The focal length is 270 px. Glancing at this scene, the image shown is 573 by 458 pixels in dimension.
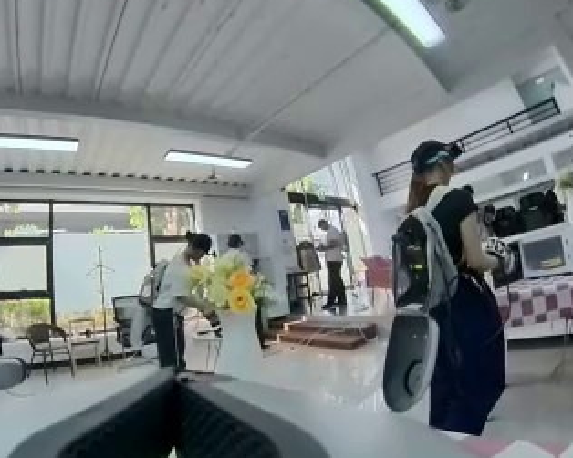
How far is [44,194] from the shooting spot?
306.2cm

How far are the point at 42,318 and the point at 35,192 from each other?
2.007m

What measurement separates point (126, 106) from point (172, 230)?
2667 mm

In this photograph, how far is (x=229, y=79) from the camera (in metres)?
2.483

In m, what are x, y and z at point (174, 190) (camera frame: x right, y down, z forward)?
(-1.913, -0.689, 4.518)

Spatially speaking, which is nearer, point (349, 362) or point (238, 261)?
point (238, 261)

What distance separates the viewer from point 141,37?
5.416 feet

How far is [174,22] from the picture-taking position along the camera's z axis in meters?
1.652

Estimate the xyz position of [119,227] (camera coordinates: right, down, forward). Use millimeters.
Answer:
(-2673, -31, 3915)

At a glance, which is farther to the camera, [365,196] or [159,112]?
[365,196]

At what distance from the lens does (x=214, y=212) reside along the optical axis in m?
4.975

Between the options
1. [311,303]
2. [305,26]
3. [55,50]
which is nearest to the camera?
[55,50]

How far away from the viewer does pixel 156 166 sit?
3927 millimetres

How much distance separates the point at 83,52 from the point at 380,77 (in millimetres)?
2962

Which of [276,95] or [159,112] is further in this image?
[276,95]

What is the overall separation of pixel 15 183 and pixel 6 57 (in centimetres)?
240.7

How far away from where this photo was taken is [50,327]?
2462 mm

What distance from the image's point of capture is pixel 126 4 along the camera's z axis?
52.69 inches

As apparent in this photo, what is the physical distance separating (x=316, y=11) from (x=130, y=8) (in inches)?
55.33

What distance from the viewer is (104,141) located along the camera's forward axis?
282.4cm

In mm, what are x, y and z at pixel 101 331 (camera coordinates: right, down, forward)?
(-2641, 1600, 3318)

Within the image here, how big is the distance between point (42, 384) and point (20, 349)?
820 mm

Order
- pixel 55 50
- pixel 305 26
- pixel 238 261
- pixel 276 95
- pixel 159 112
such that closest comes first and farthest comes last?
pixel 238 261
pixel 55 50
pixel 305 26
pixel 159 112
pixel 276 95
